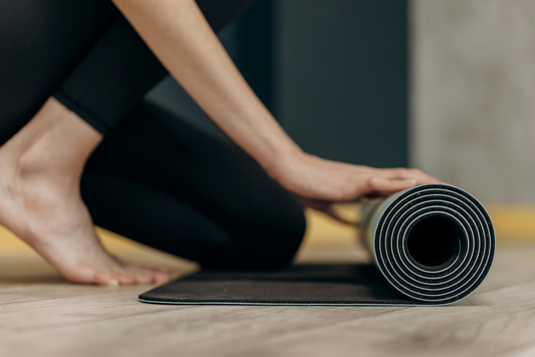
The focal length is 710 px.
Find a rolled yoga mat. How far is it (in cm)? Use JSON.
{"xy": [398, 248], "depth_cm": 70.6}
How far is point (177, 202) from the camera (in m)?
1.03
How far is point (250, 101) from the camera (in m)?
0.81
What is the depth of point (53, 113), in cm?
83.6
